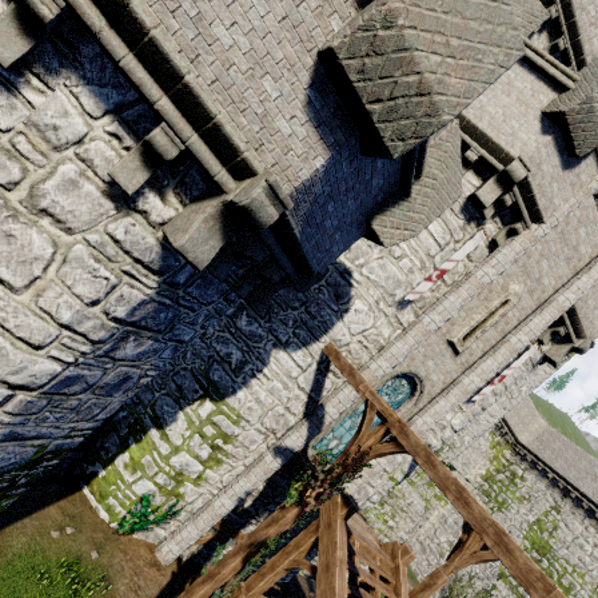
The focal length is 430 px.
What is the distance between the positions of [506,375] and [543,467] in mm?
23916

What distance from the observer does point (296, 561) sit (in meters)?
9.15

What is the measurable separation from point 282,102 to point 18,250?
3.41 metres

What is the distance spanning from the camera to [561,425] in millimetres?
72168

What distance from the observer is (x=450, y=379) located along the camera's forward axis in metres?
13.5

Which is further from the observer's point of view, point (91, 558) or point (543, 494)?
point (543, 494)

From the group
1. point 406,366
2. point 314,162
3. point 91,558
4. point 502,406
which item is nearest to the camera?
point 314,162

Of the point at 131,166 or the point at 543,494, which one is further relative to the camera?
the point at 543,494

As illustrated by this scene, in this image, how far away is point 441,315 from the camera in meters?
11.8

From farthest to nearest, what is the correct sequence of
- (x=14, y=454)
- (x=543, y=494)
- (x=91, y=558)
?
1. (x=543, y=494)
2. (x=91, y=558)
3. (x=14, y=454)

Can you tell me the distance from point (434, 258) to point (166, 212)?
8.38m

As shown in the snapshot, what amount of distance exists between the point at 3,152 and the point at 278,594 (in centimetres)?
1496

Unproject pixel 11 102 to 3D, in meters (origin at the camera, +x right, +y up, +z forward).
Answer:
(-2.89, 1.96, 4.50)

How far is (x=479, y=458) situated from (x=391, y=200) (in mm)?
33285

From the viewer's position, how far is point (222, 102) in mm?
4698

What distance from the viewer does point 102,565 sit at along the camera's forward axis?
10.1m

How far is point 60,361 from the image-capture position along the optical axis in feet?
18.4

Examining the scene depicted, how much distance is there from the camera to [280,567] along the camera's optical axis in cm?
919

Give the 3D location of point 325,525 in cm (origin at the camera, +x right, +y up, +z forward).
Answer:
(59, -513, 924)

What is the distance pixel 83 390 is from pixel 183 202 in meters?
3.40

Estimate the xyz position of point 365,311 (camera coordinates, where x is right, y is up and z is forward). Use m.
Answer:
(1.81, -0.40, 11.62)

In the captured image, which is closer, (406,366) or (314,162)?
(314,162)

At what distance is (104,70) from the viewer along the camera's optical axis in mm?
4665
